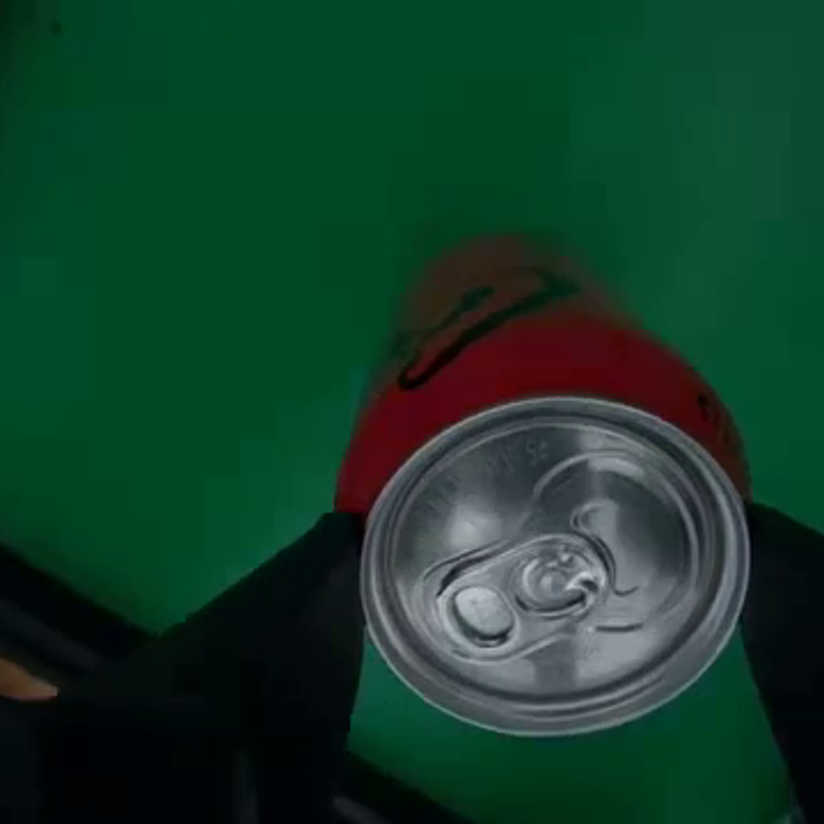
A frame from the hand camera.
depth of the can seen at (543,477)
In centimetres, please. Around 9.7 cm.
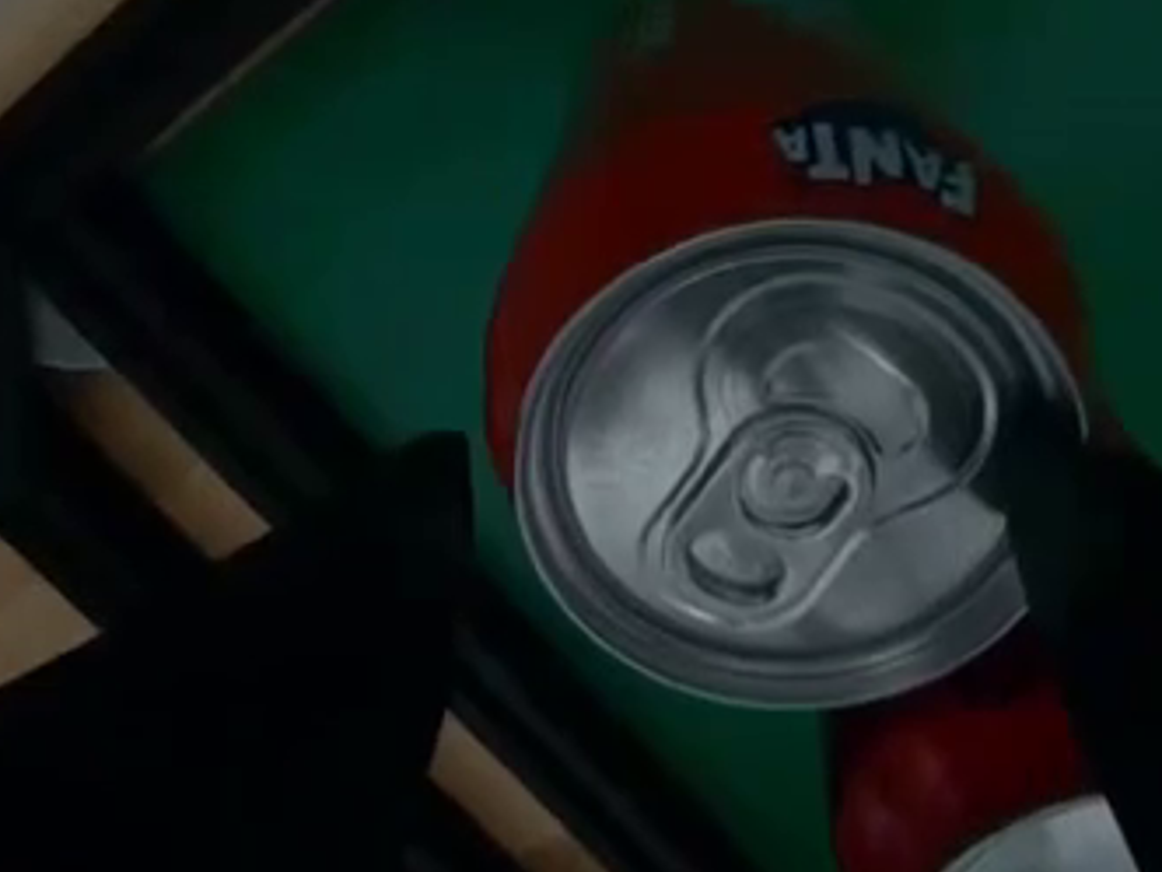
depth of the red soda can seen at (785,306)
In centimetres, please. Around 10.5 cm.
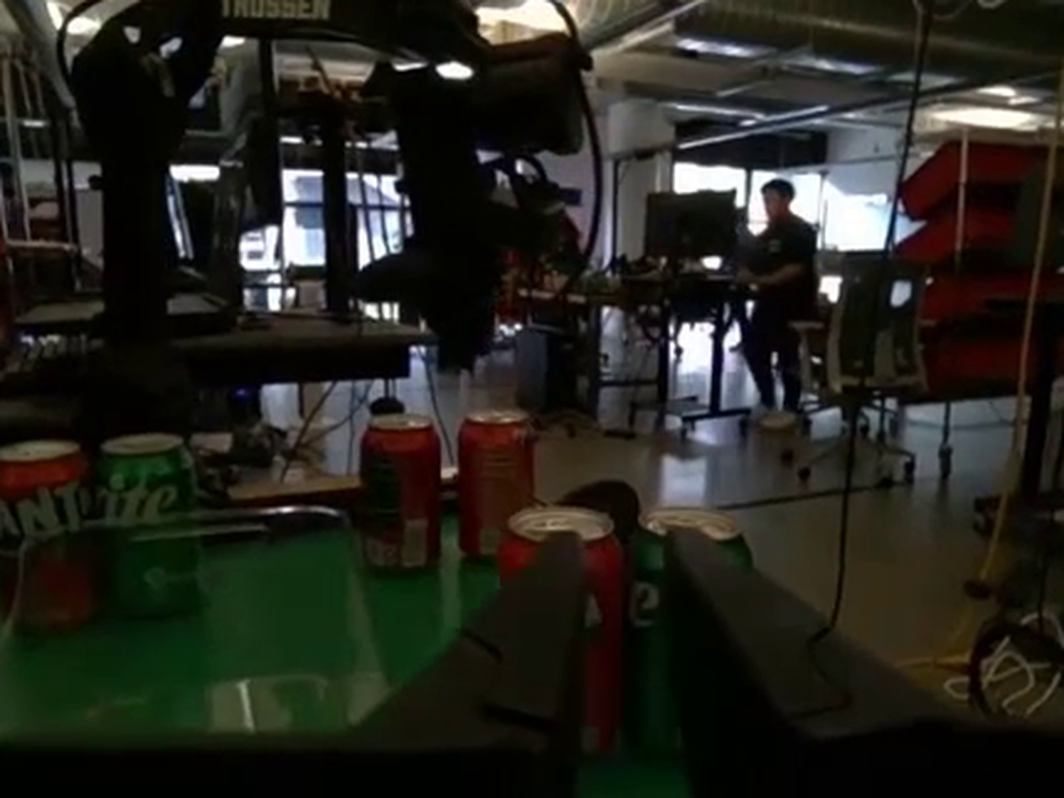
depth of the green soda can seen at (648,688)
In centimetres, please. Around 41.3 cm.
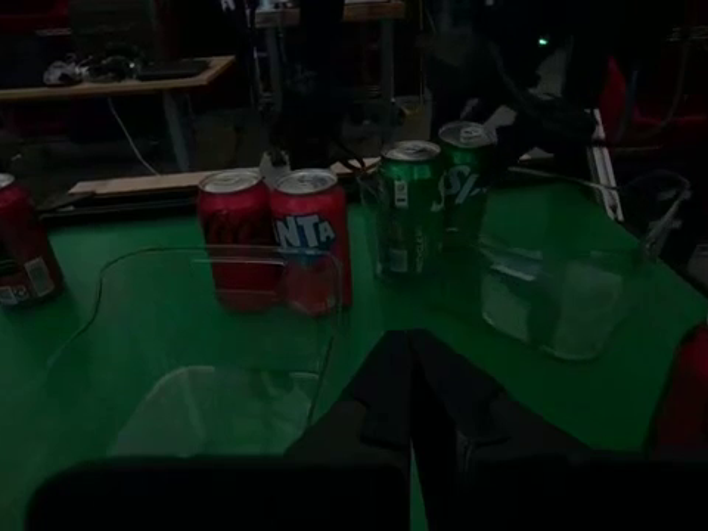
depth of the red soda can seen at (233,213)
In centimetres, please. Around 40.2 cm.
